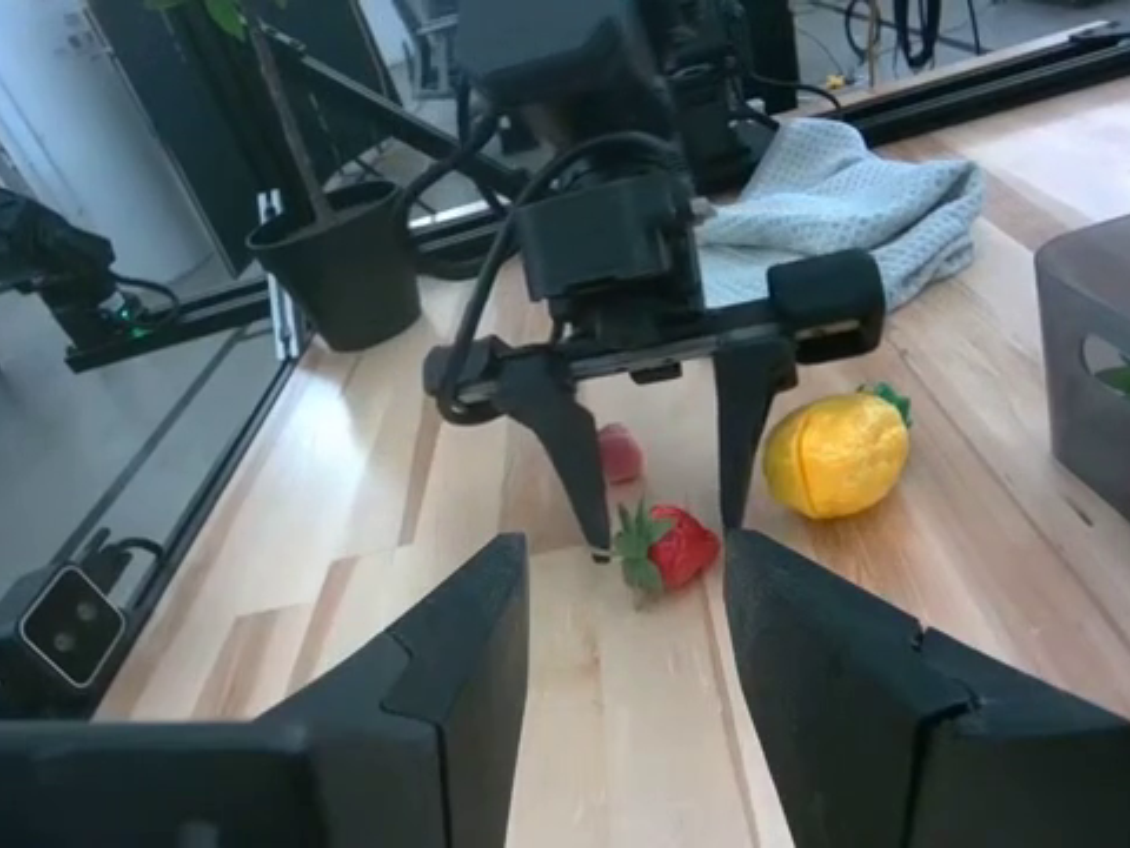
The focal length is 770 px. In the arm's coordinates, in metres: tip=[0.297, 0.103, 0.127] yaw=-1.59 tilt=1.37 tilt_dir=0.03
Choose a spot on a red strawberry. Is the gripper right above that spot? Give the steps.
Red strawberry: at (665, 542)
Spot straight below the gripper: below the image
Error right in the image ≈ 0.000 m
Error up in the image ≈ 0.143 m
Image right, in the arm's axes = (cos(yaw), sin(yaw)) = (cos(-1.59), sin(-1.59)) = (-0.019, -1.000)
Image up, in the arm's axes = (-sin(yaw), cos(yaw)) = (1.000, -0.019)
Move = error right · image right + error up · image up = 0.000 · (-0.019, -1.000) + 0.143 · (1.000, -0.019) = (0.143, -0.003) m
Goal = tip + move = (0.297, 0.103) + (0.143, -0.003) = (0.440, 0.100) m
Distance to move = √(0.143² + (-0.003)²) = 0.143 m
Lined up (within 0.02 m)? 0.143 ≥ 0.02, so no
